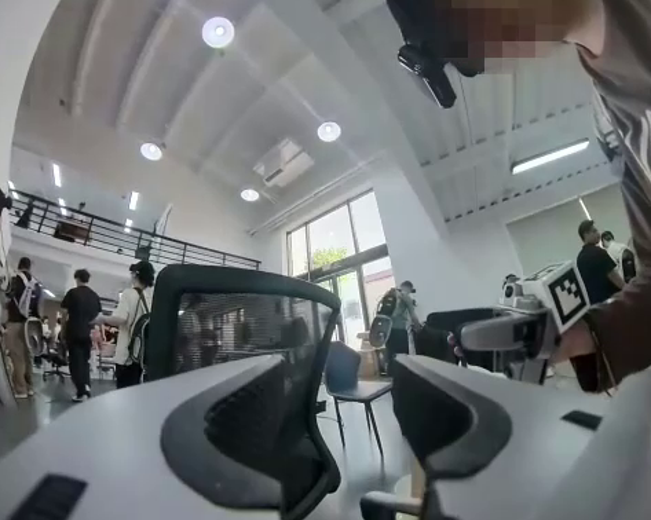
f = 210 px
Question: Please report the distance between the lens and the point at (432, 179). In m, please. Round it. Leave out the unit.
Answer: 2.3

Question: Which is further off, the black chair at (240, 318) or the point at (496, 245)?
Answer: point at (496, 245)

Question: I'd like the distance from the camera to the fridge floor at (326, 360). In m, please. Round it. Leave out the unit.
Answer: no fridge floor visible

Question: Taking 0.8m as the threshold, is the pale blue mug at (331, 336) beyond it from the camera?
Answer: no pale blue mug visible

